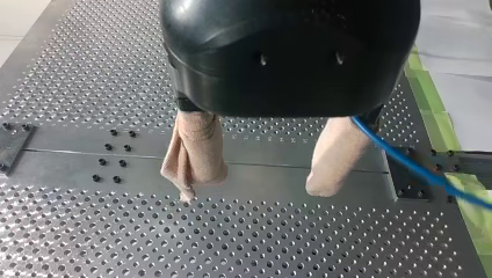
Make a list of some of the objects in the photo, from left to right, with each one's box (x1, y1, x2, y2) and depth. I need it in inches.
1. black metal bracket: [0, 123, 35, 176]; 22.5 in
2. black metal bracket: [386, 147, 433, 200]; 21.6 in
3. green tape: [405, 46, 492, 278]; 25.3 in
4. white paper sheet: [430, 72, 492, 152]; 27.1 in

